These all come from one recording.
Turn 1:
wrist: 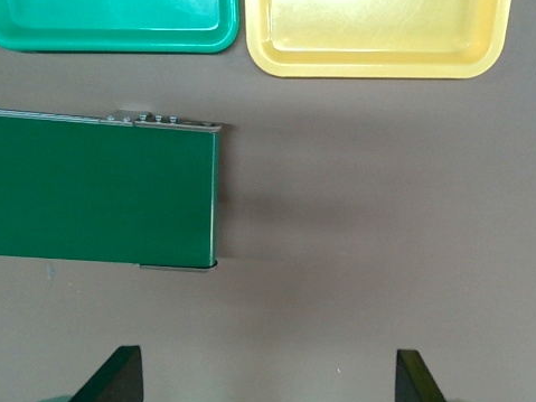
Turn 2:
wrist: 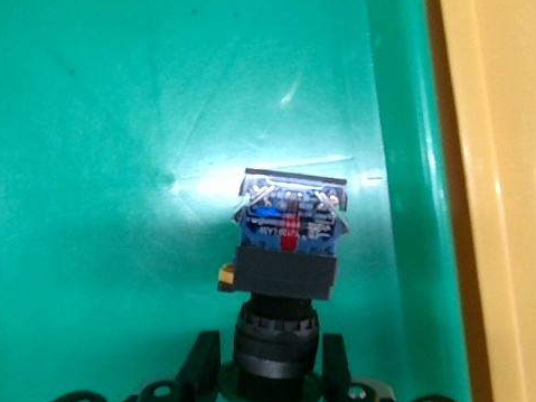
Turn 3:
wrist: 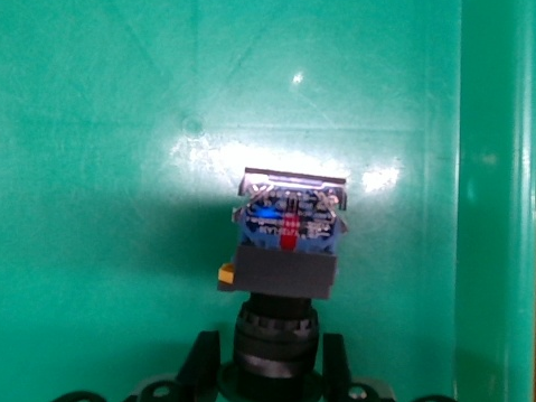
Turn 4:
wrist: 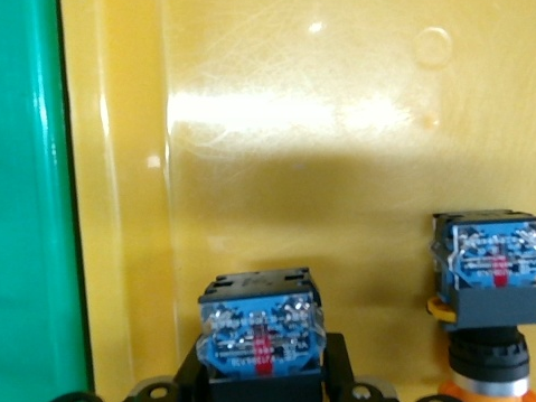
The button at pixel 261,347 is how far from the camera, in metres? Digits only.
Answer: 0.127
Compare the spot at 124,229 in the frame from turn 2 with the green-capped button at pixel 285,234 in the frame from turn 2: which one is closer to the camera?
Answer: green-capped button at pixel 285,234 in the frame from turn 2
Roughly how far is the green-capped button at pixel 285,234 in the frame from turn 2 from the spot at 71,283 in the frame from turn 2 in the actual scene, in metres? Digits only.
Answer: 0.127
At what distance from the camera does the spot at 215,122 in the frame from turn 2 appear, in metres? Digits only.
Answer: 0.211
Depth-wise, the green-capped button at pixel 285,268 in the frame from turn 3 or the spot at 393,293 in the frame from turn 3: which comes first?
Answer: green-capped button at pixel 285,268 in the frame from turn 3
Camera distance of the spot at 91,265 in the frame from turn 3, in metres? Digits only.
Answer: 0.173
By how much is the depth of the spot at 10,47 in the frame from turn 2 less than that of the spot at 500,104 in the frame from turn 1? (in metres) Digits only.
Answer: 0.257
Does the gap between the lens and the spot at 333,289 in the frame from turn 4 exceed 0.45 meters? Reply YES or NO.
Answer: NO
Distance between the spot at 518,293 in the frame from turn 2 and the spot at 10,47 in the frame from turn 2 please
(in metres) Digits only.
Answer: 0.272
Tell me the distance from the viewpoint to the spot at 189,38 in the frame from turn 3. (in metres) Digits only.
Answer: 0.172
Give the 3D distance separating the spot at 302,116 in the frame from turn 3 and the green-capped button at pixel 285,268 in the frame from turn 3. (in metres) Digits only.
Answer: 0.065
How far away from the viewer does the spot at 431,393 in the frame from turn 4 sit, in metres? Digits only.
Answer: 0.184
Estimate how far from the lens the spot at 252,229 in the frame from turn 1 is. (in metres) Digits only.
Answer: 0.536
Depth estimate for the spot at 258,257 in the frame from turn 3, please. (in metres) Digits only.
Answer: 0.137
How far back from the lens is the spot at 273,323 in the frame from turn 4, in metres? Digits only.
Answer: 0.126
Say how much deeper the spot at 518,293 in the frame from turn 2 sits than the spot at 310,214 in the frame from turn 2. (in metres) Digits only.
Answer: 0.063
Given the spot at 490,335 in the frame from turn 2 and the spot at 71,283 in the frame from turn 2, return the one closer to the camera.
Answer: spot at 490,335 in the frame from turn 2
